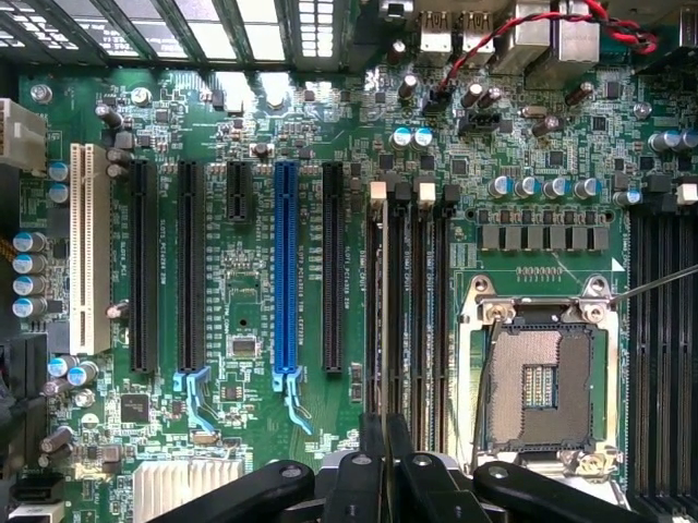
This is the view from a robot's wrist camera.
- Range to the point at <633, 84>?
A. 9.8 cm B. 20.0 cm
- B
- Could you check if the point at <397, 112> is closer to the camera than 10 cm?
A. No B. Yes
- A
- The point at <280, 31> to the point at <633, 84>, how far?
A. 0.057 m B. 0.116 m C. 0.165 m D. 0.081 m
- C
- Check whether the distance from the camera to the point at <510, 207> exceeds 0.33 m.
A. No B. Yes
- A
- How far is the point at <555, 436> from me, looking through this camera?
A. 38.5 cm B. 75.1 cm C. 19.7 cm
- C
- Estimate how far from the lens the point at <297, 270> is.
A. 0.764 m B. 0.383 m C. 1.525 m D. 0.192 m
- D
